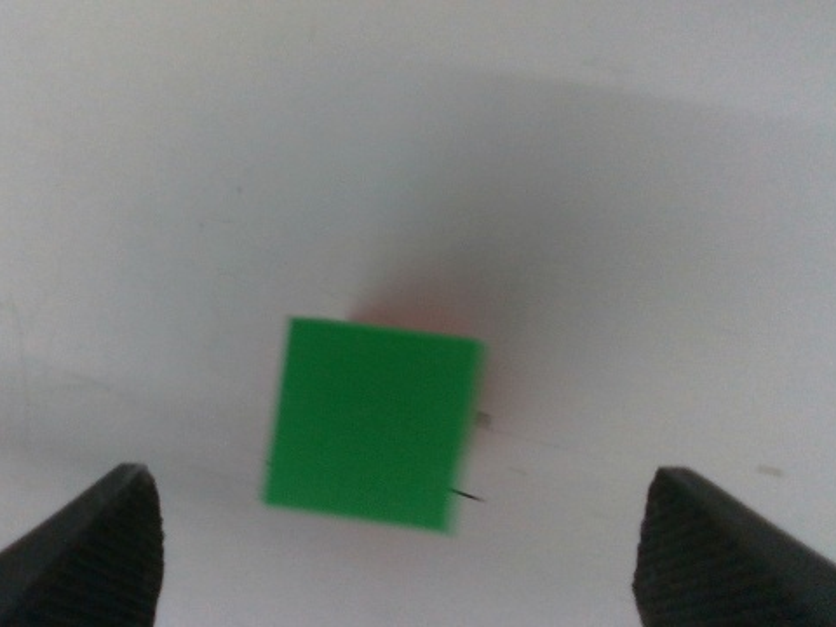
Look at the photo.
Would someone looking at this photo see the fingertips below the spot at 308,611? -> no
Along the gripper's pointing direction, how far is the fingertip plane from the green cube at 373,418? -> 8.6 centimeters
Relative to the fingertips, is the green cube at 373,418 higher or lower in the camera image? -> higher
